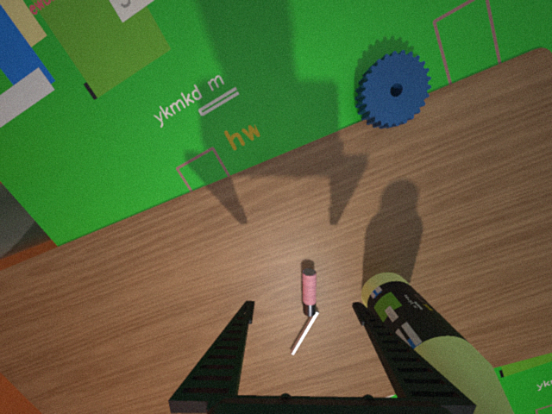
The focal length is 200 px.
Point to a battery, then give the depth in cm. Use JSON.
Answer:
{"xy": [309, 291], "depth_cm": 20.2}

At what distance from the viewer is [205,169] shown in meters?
0.186

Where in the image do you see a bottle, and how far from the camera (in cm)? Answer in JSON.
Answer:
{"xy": [435, 341], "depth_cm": 13.6}

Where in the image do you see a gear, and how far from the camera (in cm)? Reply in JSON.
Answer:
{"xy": [404, 87], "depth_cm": 15.2}

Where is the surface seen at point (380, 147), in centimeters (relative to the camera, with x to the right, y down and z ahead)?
(9.5, -5.4, 17.9)

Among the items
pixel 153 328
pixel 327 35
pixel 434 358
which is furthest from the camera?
pixel 153 328

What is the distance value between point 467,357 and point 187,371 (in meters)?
0.287

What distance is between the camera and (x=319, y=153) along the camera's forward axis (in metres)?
0.180

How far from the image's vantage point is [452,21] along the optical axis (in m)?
0.156

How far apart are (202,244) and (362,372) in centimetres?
25.5

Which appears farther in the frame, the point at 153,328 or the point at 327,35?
the point at 153,328

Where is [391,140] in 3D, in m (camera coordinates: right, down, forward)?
(0.103, -0.060, 0.177)

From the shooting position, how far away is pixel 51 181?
0.189 meters

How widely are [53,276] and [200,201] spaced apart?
0.189 meters

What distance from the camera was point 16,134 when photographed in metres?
0.178

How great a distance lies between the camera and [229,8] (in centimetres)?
15.4

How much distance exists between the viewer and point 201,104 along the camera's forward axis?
0.563 ft

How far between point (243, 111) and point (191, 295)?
200 millimetres

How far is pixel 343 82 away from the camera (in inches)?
6.56

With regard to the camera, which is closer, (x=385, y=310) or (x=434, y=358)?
(x=434, y=358)
